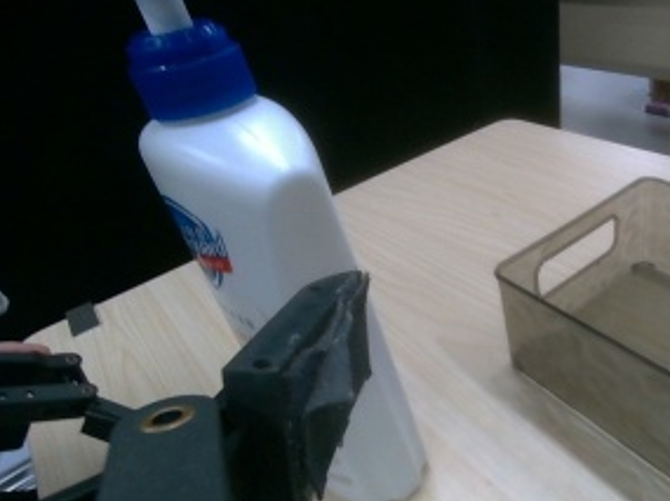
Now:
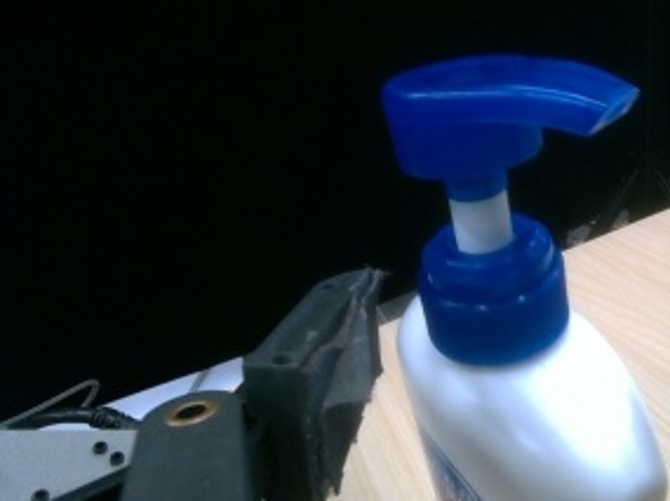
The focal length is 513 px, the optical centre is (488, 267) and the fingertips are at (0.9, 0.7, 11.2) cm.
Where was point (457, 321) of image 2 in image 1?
[153, 84]
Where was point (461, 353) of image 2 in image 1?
[167, 113]
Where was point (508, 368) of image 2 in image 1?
[205, 120]
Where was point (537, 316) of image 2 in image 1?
[216, 77]
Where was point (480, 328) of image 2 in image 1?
[168, 85]
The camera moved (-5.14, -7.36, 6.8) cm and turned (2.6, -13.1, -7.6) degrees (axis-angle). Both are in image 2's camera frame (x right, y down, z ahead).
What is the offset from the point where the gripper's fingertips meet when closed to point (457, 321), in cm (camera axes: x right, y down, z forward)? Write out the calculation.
In image 1: (153, 84)
Lens distortion: small
With the camera's turn undone = (153, 84) rotated by (-2.6, 13.1, 7.6) degrees = (326, 97)
Disparity in y = 97 - 321 = -224 px
Pixels from centre = 97 - 267 = -170 px
Depth = (focal length · move down - pixels from centre · move ahead) / disparity = (513 · (-7.36) - (-170) · 6.8) / (-224) = (-3775.68 - (-1156)) / (-224) = -2619.68 / (-224) = 11.7 cm
Right of the camera = (x - centre x) · depth / focal length = (457 - 488) · 11.7 / 513 = -0.7 cm
Down from the camera = (y - centre y) · depth / focal length = (321 - 267) · 11.7 / 513 = 1.2 cm
From the fingertips = (right, down, depth) - fingertips = (-0.7, 1.2, 11.7) - (0.9, 0.7, 11.2) = (-1.6, 0.5, 0.5) cm
If I closed now, would that point be between the fingertips? yes
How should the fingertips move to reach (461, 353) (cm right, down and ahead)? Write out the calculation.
In image 1: (167, 113)
Lens distortion: small
With the camera's turn undone = (167, 113) rotated by (-2.6, 13.1, 7.6) degrees = (333, 123)
Disparity in y = 123 - 353 = -230 px
Pixels from centre = 123 - 267 = -144 px
Depth = (focal length · move down - pixels from centre · move ahead) / disparity = (513 · (-7.36) - (-144) · 6.8) / (-230) = (-3775.68 - (-979.2)) / (-230) = -2796.48 / (-230) = 12.2 cm
Right of the camera = (x - centre x) · depth / focal length = (461 - 488) · 12.2 / 513 = -0.6 cm
Down from the camera = (y - centre y) · depth / focal length = (353 - 267) · 12.2 / 513 = 2.0 cm
From the fingertips = (right, down, depth) - fingertips = (-0.6, 2.0, 12.2) - (0.9, 0.7, 11.2) = (-1.5, 1.3, 1.0) cm
If I closed now, would that point be between the fingertips? maybe
